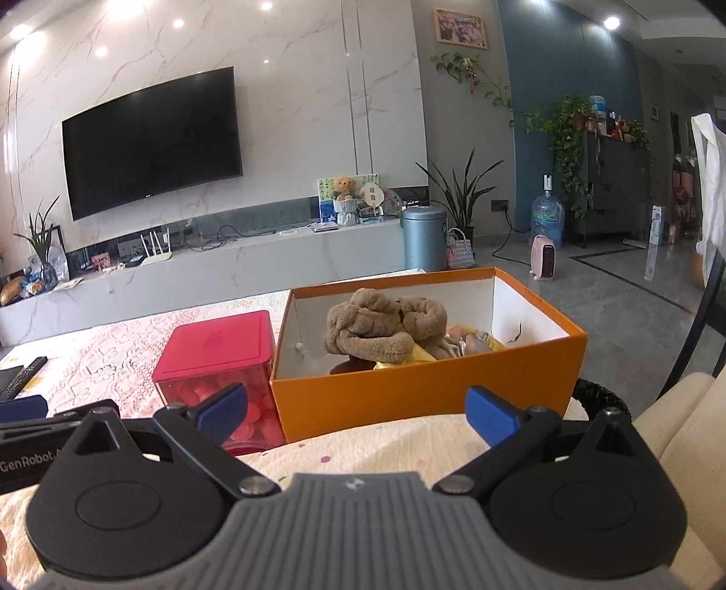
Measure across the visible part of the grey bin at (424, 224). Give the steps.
Real span: about 23.4 cm
Edges: (404, 238), (446, 238)
Span in the image = 446 - 404 = 42 px
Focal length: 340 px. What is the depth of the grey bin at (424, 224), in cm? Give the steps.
Distance = focal length * real span / span in the image = 340 * 23.4 / 42 = 189.4 cm
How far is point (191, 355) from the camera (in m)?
0.297
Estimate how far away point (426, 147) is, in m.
2.039
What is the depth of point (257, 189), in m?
1.908
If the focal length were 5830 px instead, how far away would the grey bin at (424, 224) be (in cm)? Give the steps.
Distance = focal length * real span / span in the image = 5830 * 23.4 / 42 = 3248.1 cm
